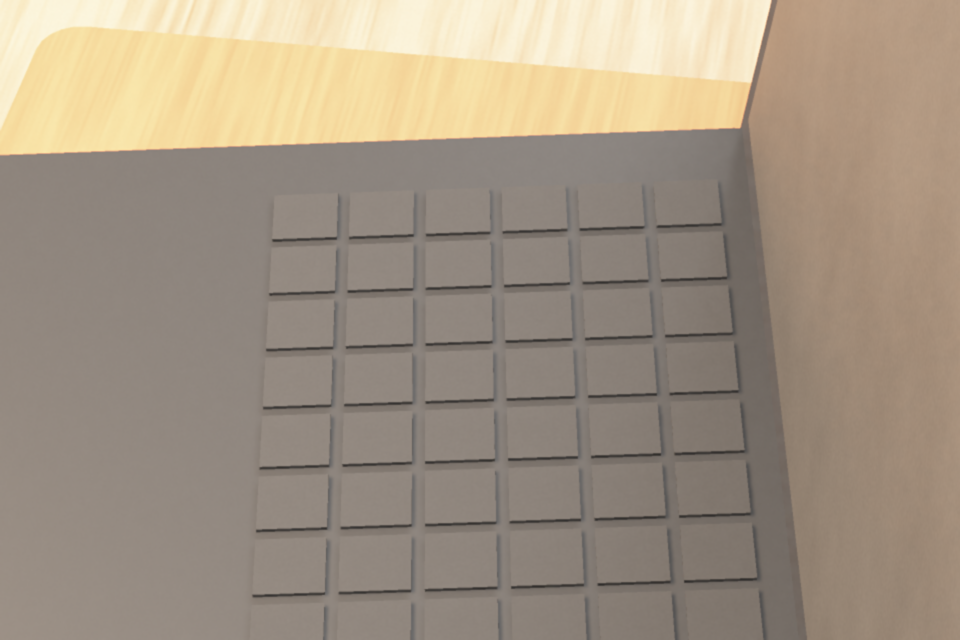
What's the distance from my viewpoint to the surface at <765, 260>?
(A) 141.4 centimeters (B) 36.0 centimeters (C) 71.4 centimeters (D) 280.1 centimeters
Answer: C
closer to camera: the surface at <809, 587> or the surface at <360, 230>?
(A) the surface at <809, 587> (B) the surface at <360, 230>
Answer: A
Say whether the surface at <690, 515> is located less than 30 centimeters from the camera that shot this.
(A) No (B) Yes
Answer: A
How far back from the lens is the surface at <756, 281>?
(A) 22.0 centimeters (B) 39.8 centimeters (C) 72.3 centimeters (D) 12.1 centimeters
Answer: C
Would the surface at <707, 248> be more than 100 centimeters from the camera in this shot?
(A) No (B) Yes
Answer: A
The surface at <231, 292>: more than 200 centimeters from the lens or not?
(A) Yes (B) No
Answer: B
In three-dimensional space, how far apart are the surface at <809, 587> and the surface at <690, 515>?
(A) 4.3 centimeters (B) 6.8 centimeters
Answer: A
